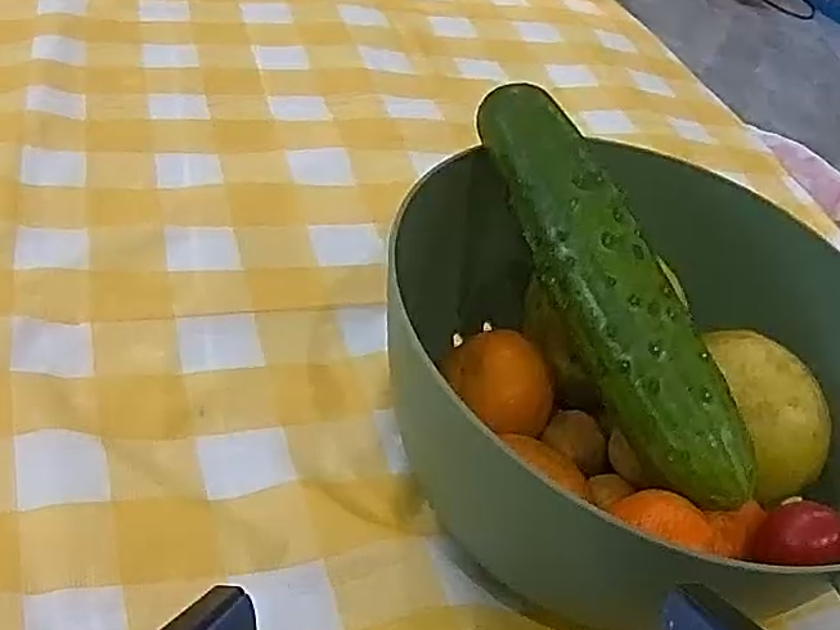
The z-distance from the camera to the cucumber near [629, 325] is 28.9 centimetres.
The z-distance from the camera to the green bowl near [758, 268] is 37.1 centimetres.
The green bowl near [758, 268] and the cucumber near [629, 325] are 11.0 centimetres apart.
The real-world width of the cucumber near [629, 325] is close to 3.6 centimetres.
